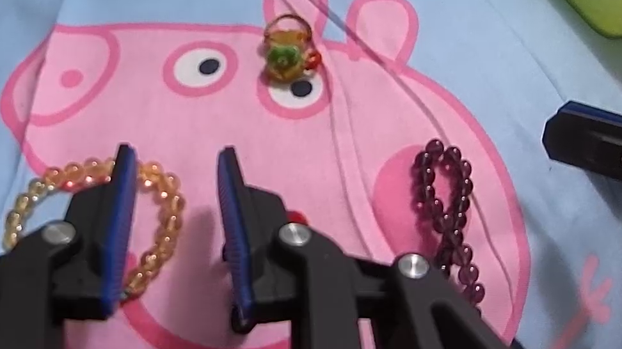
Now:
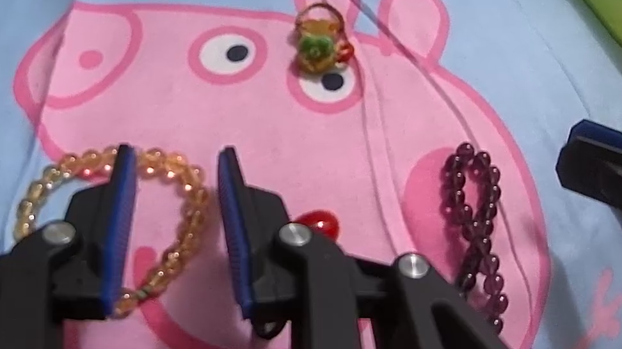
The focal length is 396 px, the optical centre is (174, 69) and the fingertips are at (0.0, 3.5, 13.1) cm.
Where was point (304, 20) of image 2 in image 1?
[272, 32]
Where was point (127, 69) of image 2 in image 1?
[105, 87]
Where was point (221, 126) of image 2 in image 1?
[195, 136]
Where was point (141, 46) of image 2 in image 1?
[119, 64]
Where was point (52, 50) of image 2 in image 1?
[35, 71]
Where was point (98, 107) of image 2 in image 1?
[79, 122]
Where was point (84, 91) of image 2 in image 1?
[65, 109]
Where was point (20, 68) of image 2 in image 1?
[6, 89]
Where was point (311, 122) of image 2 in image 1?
[281, 129]
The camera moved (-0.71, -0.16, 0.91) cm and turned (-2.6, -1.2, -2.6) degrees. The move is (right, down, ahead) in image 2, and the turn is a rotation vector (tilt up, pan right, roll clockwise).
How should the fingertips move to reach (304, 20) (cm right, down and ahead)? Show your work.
Same point in image 1: (272, 32)
Lens distortion: too large to triangulate
Depth by eye ~ 17.5 cm
Right of the camera ~ 6.0 cm
Down from the camera ~ -2.3 cm
From the fingertips = (right, down, depth) - fingertips = (6.0, -2.3, 17.5) - (0.0, 3.5, 13.1) = (6.0, -5.8, 4.4) cm
Between the fingers? no
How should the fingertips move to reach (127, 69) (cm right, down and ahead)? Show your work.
Same point in image 1: (105, 87)
Lens distortion: small
With the camera's turn undone = (105, 87) rotated by (2.6, 1.2, 2.6) degrees = (113, 66)
Disparity in x = 113 - 127 = -14 px
Pixels from centre = 113 - 174 = -61 px
Depth = (focal length * move right - pixels from centre * move ahead) / disparity = (396 * (-0.71) - (-61) * 0.91) / (-14) = (-281.16 - (-55.51)) / (-14) = -225.65 / (-14) = 16.1 cm
Right of the camera = (x - centre x) * depth / focal length = (127 - 174) * 16.1 / 396 = -1.9 cm
Down from the camera = (y - centre y) * depth / focal length = (69 - 69) * 16.1 / 396 = 0.0 cm
From the fingertips = (right, down, depth) - fingertips = (-1.9, 0.0, 16.1) - (0.0, 3.5, 13.1) = (-1.9, -3.5, 3.0) cm
Between the fingers? no
